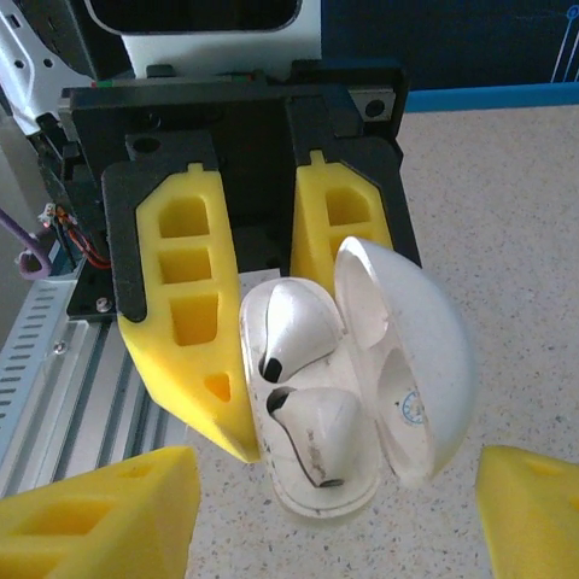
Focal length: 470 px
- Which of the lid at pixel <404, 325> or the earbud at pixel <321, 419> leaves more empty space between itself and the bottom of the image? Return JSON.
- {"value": "the lid"}
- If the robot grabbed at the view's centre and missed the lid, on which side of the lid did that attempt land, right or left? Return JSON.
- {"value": "left"}
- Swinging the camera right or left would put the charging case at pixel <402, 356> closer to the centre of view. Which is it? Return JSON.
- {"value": "right"}
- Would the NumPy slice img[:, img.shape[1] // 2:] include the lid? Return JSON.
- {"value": "yes"}
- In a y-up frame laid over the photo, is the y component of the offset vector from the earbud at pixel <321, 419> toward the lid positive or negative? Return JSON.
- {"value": "positive"}
